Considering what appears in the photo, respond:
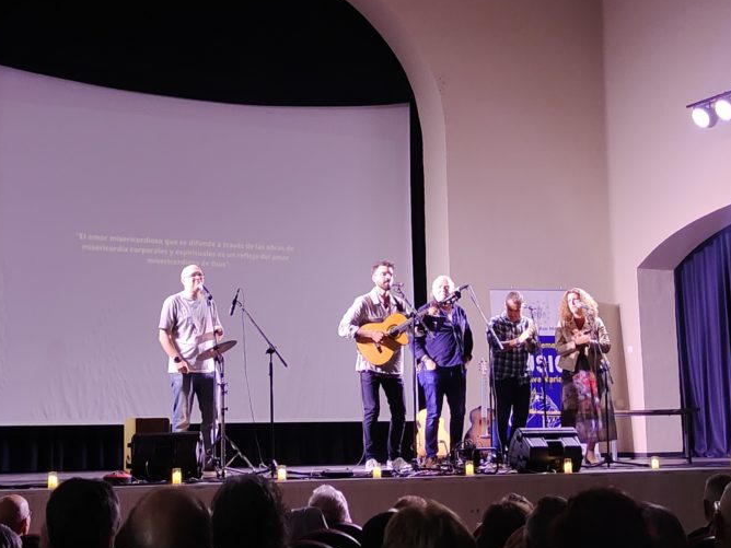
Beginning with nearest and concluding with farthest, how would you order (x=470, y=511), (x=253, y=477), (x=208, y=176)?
(x=253, y=477) → (x=470, y=511) → (x=208, y=176)

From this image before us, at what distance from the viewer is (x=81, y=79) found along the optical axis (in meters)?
9.36

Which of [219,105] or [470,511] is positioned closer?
[470,511]

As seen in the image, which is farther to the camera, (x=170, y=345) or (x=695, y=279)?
(x=695, y=279)

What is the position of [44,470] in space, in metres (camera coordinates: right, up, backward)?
(-2.63, -1.62, -9.01)

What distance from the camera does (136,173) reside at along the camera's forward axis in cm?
956

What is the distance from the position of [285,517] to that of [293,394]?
24.9 feet

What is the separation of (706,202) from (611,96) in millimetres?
1754

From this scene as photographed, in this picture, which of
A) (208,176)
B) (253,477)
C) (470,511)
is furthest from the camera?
(208,176)

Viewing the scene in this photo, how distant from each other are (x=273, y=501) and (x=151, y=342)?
7.20 meters

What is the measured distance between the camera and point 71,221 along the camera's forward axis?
30.3ft

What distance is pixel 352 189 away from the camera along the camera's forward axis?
10584 millimetres

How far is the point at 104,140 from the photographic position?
31.0 ft

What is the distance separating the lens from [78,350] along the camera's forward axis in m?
9.22

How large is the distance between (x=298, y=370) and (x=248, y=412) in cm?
65

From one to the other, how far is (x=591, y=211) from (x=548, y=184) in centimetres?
55

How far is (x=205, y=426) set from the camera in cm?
746

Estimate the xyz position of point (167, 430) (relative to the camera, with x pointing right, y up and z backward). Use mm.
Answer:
(-1327, -1051, -7401)

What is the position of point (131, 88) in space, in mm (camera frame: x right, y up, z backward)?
(-2052, 1633, -9621)

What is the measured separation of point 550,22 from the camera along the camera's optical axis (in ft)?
36.8

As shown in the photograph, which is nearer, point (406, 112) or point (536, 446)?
point (536, 446)

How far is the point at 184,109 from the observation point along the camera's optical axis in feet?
32.4

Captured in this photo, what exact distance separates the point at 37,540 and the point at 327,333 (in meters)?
6.54
